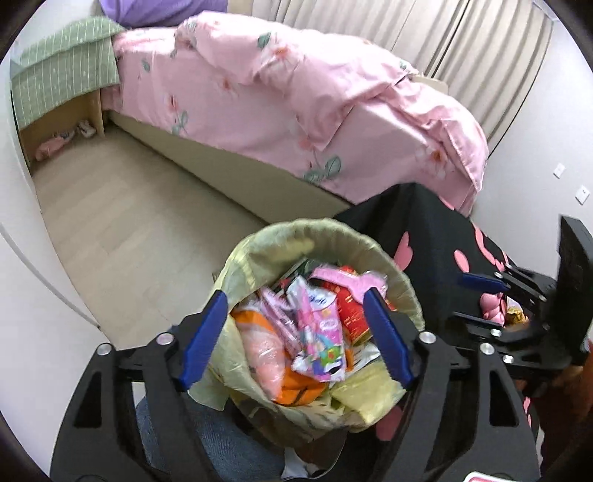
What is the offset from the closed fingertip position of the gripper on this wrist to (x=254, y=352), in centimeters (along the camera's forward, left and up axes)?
(3.3, 3.1, -5.8)

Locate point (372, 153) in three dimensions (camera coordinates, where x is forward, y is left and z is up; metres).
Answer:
(0.505, -0.191, 0.201)

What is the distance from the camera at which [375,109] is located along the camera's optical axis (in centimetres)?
45.1

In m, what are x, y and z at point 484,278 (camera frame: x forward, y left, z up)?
(0.162, -0.187, -0.041)

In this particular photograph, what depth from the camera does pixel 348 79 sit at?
0.412 m

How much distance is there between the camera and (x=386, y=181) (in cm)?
52.9

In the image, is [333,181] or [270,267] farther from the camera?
[333,181]

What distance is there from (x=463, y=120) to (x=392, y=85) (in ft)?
0.647

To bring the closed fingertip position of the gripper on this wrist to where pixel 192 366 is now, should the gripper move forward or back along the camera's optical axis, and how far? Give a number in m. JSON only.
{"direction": "back", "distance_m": 0.068}

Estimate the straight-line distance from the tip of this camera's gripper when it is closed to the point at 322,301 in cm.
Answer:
11.6

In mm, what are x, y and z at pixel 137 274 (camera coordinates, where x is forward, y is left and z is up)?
(620, 519, -129)

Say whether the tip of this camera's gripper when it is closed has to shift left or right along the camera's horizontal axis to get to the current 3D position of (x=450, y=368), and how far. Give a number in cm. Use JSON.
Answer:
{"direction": "right", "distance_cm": 5.3}

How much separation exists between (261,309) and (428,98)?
1.932 ft

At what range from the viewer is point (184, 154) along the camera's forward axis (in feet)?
2.748

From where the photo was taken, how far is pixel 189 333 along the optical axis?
7.6 cm

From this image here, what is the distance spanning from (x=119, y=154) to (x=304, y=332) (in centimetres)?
129.9

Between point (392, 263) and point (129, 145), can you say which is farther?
point (129, 145)

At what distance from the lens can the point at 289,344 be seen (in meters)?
0.180

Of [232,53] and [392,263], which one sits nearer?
[392,263]

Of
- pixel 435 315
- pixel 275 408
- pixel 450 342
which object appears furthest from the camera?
pixel 435 315

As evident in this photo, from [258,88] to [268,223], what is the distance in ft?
1.566

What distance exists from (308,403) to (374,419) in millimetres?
59

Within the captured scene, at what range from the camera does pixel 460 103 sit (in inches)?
55.95

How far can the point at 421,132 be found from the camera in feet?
1.440

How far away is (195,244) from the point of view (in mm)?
754

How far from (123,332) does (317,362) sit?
649mm

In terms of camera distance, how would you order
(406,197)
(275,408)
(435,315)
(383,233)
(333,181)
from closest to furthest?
(275,408)
(435,315)
(406,197)
(383,233)
(333,181)
